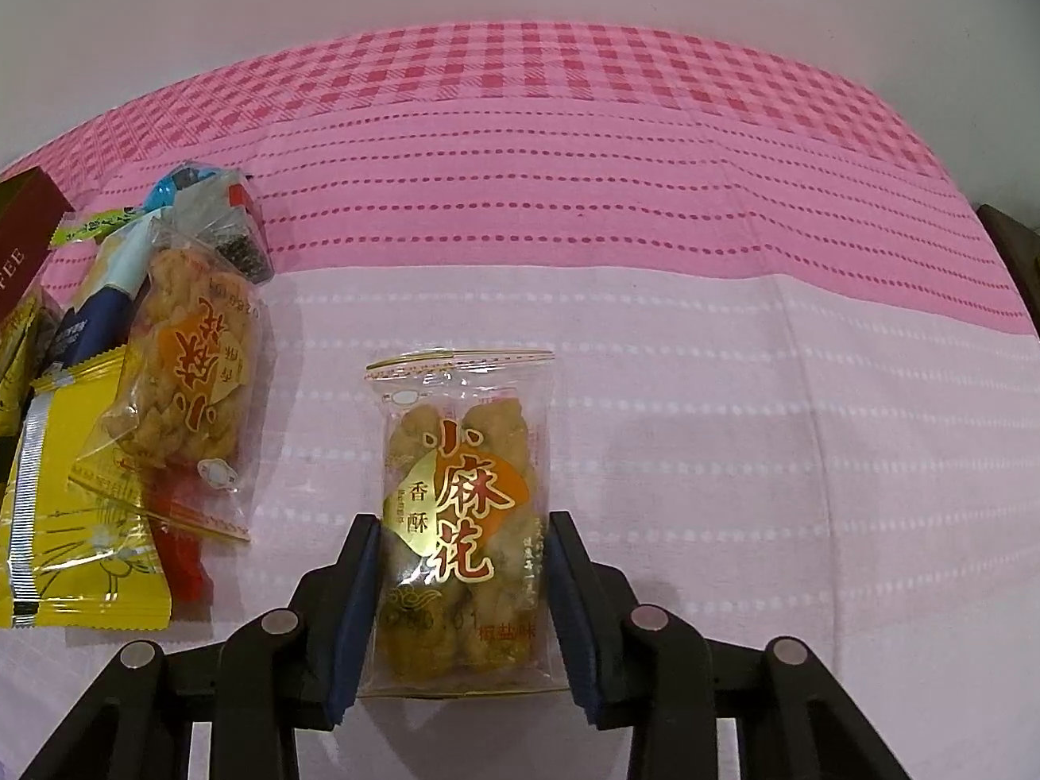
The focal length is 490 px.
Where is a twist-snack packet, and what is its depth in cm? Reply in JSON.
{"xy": [462, 621], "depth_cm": 9.8}
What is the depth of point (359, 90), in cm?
25.5
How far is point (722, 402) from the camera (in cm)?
13.8
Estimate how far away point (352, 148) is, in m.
0.221
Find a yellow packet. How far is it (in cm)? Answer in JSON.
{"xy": [79, 560], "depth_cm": 9.9}
